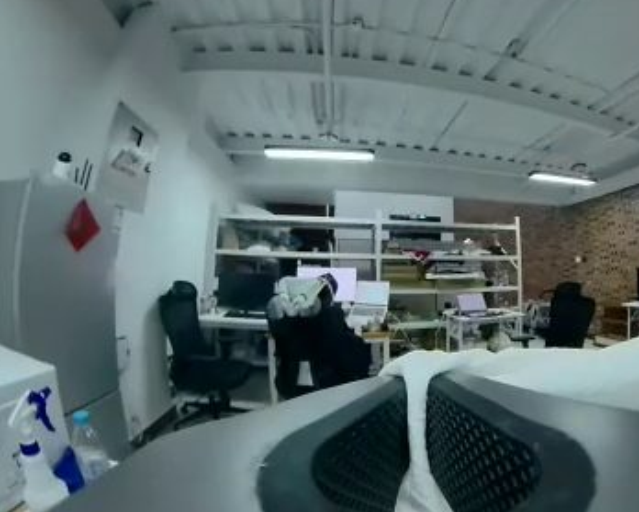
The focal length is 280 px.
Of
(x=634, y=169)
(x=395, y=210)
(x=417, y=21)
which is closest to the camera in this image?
(x=417, y=21)

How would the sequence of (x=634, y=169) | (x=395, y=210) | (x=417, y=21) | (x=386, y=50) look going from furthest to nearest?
(x=395, y=210), (x=634, y=169), (x=386, y=50), (x=417, y=21)

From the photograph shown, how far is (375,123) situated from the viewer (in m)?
2.788

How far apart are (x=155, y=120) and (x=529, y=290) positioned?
249.40 inches

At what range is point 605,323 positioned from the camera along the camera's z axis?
2633mm

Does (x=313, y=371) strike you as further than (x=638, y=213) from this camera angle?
No

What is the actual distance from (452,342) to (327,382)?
1.930 meters

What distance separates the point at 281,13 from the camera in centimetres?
146.9

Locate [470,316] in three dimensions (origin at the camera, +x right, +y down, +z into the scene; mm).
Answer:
(1596, 700, 2662)

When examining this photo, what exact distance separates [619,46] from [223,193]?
13.938ft

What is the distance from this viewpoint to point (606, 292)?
268.1 cm

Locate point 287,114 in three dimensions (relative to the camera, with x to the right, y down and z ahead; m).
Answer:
(-0.402, -1.491, 2.802)

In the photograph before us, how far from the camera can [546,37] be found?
1.090 meters

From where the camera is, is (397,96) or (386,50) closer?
(386,50)

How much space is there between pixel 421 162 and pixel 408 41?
6.141 ft

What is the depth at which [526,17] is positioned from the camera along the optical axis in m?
1.012

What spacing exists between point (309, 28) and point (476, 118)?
1.860m

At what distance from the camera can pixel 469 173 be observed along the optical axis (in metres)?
3.529

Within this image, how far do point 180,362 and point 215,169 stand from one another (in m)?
2.188

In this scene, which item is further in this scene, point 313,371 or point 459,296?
point 459,296

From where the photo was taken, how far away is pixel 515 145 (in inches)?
105.21

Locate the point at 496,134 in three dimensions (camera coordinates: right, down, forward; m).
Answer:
(1.968, -1.400, 2.514)

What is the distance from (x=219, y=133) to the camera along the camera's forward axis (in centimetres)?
325.8
